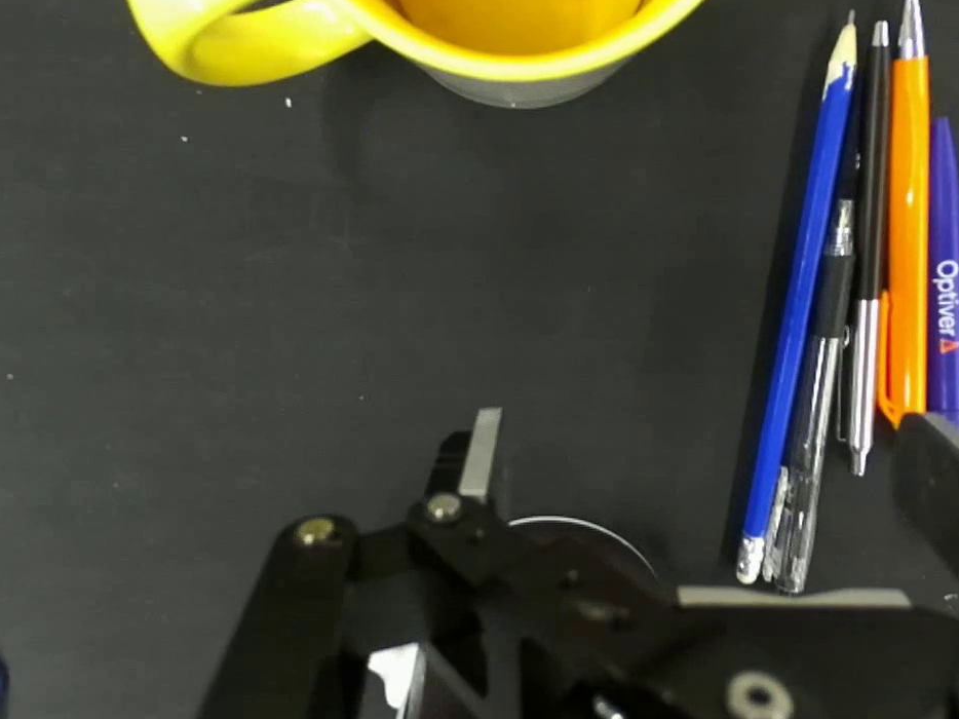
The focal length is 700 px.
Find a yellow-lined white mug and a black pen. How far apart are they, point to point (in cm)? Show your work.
Yellow-lined white mug: pixel (487, 32), depth ≈ 19.0 cm
Black pen: pixel (880, 49), depth ≈ 19.8 cm
Difference across the image ≈ 11.0 cm
Depth difference = 19.8 − 19.0 = 0.8 cm
Total distance = √(difference across the image² + depth difference²) = √(11.0² + 0.8²) = 11.0 cm
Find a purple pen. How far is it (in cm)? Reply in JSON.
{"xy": [948, 366], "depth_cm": 21.7}
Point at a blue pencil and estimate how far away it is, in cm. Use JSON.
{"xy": [839, 85], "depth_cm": 19.9}
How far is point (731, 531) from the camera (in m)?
0.24
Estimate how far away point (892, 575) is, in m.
0.25
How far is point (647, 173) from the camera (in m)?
0.21
